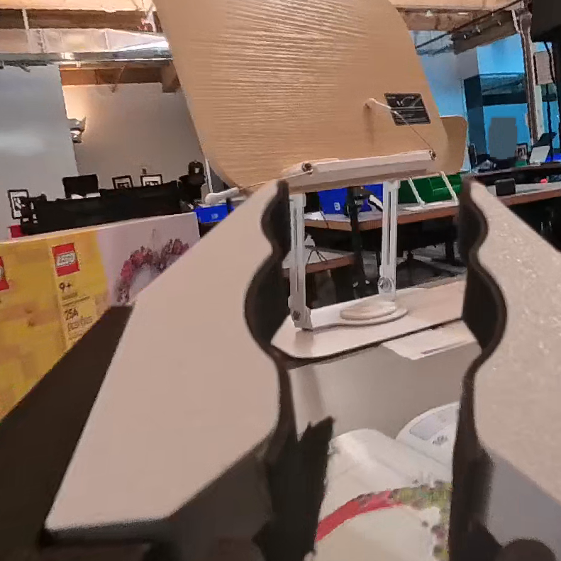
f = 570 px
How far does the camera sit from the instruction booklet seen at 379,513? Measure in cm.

The camera sees the instruction booklet seen at 379,513 at a depth of 24.0 cm.

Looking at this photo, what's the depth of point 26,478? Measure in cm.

From the lens, point 26,478 is about 7.4 cm away.

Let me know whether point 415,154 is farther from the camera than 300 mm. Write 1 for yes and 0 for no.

1

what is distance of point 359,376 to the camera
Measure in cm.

Measured from the camera, point 359,376 is 45.4 cm away.

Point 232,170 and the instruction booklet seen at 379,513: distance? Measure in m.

A string stretched from point 232,170 to the instruction booklet seen at 379,513 would measure 0.315 m.

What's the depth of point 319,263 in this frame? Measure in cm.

The estimated depth of point 319,263 from the camera is 183.1 cm.

